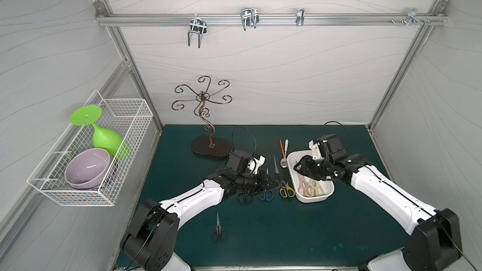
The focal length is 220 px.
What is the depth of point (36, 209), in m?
0.543
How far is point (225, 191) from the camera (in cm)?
63.3
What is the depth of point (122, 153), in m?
0.641
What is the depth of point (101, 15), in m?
0.778
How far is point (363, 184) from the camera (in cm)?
55.8
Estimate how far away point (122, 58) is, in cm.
92.4
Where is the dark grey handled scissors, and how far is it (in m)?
(220, 234), 0.865 m
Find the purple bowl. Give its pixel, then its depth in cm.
(86, 169), 63.1 cm
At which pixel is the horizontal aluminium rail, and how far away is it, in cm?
(102, 19), 78.4 cm
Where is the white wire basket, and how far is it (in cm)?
(92, 158), 62.3 cm
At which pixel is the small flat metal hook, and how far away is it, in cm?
(300, 17), 80.0 cm
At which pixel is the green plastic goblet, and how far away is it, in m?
(87, 115), 0.595 m
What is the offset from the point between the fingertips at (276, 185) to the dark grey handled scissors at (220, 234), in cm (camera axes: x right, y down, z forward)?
-21.6, 19.3, 3.8
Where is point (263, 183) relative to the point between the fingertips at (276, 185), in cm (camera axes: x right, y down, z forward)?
-5.1, -2.3, -9.1
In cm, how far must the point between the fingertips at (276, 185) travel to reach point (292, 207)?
17.8
